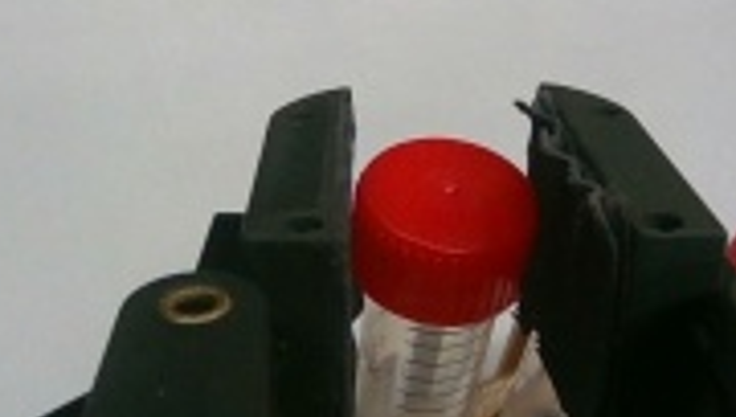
The spot at pixel 672,202: less than 0.05 metres from camera? (Y/N)

N

Seen from the camera, which is farther off, the spot at pixel 619,243 or the spot at pixel 165,247?

The spot at pixel 165,247

The spot at pixel 59,300 further away than the spot at pixel 631,308? (Y/N)

Y

Quick one: depth of the spot at pixel 79,91?

0.328 metres

From the camera, how far is the spot at pixel 263,251?

0.075 metres

Distance between the spot at pixel 631,308 and the spot at pixel 263,251 please

0.032 metres

how far the spot at pixel 79,91 from the spot at pixel 619,243

0.286 metres

